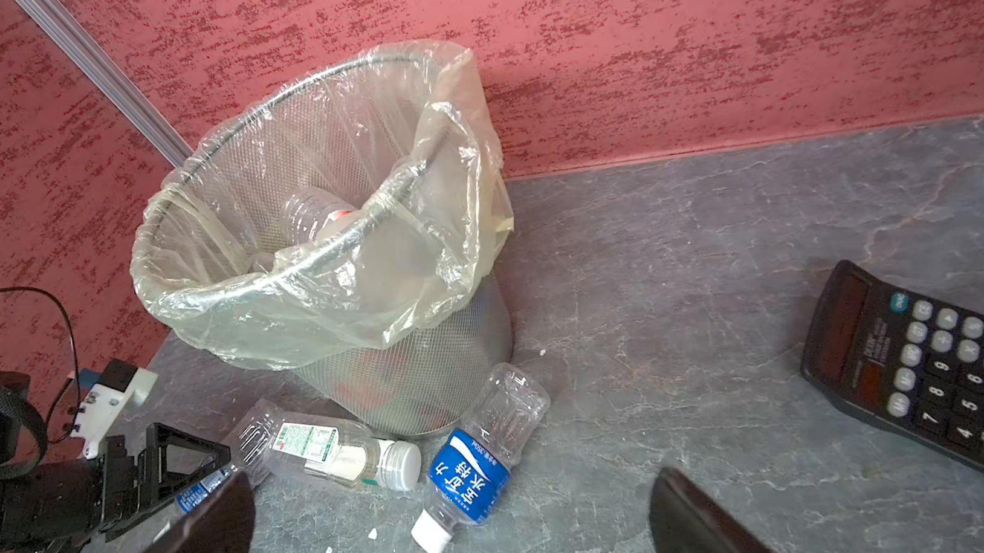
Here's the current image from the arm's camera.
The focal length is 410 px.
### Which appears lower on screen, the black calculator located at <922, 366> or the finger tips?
the finger tips

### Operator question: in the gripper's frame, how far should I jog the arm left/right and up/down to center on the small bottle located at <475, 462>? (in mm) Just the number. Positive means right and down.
[27, 208]

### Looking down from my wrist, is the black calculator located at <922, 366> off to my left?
no

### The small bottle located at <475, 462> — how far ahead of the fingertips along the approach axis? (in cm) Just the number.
17.4

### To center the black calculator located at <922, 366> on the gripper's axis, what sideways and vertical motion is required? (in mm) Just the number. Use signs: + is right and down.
[364, 118]

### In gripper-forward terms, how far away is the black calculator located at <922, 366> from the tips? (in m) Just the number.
0.177

